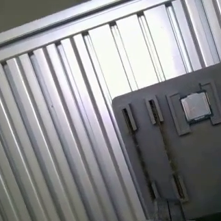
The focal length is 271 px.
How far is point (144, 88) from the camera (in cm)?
35.9
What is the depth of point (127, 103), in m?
0.359
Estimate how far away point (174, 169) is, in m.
0.368
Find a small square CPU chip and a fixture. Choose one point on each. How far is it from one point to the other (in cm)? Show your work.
Small square CPU chip: pixel (196, 107), depth ≈ 34.8 cm
Fixture: pixel (215, 152), depth ≈ 36.5 cm
Gap across the image ≈ 6.6 cm
Depth gap = 36.5 - 34.8 = 1.7 cm
Total distance = √(gap across the image² + depth gap²) = √(6.6² + 1.7²) = 6.8 cm
